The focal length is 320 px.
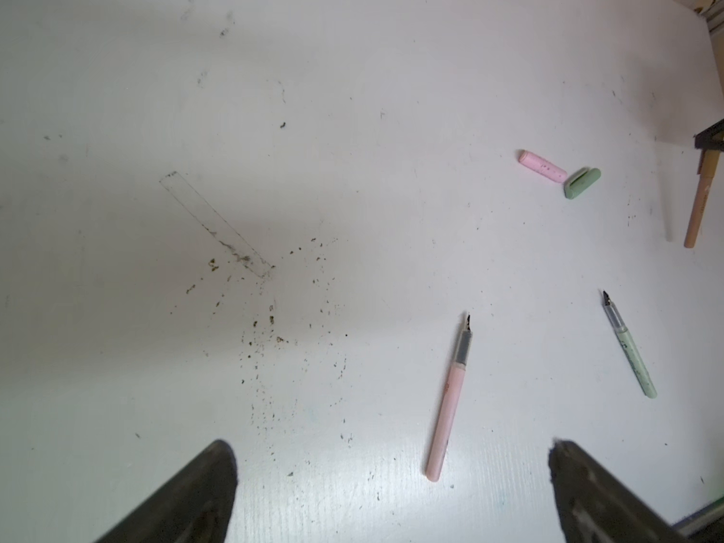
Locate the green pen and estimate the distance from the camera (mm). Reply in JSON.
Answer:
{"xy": [630, 348], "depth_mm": 318}

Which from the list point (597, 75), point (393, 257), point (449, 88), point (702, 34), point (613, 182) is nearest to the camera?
point (393, 257)

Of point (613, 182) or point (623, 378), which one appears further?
point (613, 182)

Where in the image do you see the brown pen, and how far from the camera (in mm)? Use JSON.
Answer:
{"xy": [698, 209], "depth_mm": 356}

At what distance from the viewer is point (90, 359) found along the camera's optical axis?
0.640 feet

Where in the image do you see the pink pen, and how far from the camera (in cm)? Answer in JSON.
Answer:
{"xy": [446, 408], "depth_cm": 24.4}

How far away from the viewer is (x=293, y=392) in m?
0.221

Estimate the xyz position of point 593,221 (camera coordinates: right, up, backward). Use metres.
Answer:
(0.268, 0.053, -0.344)

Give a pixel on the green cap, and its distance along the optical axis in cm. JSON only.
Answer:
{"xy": [582, 183], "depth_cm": 33.5}

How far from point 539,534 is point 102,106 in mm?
440

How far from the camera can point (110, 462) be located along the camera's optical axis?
18.9 centimetres

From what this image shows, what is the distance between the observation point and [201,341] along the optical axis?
0.212 m

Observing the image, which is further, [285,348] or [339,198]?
[339,198]

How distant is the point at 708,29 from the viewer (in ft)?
1.740

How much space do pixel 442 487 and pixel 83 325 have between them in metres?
0.255

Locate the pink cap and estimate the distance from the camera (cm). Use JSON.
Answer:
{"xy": [542, 165], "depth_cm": 31.9}

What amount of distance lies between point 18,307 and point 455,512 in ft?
0.990

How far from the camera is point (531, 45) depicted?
0.361m

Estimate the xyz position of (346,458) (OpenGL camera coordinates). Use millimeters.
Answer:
(-10, -122, -224)

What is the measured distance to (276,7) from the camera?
268mm

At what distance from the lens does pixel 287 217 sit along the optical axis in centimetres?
24.1

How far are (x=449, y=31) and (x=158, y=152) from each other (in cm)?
28.8
